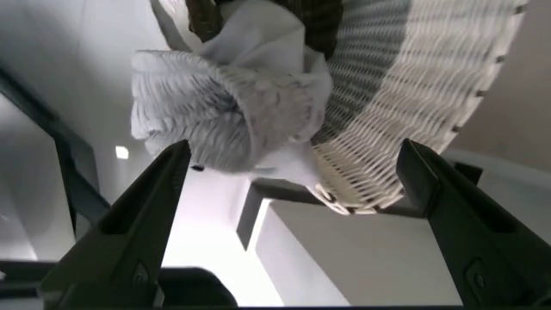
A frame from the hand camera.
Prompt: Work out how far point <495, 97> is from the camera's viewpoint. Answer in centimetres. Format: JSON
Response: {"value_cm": 73.6}

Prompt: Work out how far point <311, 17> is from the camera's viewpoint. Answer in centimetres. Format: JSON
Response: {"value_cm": 50.9}

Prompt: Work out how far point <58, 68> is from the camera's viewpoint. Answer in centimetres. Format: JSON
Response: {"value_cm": 51.0}

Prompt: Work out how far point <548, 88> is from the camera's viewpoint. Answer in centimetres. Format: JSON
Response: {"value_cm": 65.8}

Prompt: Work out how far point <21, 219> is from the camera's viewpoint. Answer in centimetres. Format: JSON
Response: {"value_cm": 38.8}

